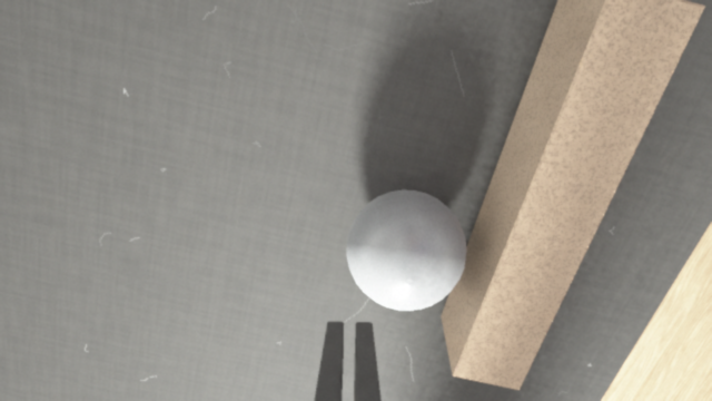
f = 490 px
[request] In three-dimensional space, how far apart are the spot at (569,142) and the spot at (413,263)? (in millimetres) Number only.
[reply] 78
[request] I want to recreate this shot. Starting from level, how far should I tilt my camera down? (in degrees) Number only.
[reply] 67
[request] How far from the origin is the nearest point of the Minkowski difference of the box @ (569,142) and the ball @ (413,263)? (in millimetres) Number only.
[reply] 9
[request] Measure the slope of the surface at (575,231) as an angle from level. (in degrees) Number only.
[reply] 0
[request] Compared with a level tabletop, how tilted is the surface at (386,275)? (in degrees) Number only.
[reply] 22
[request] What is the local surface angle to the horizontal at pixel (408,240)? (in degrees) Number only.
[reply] 36
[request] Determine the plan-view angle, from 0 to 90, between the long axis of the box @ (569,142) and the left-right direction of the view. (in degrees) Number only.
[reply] 77
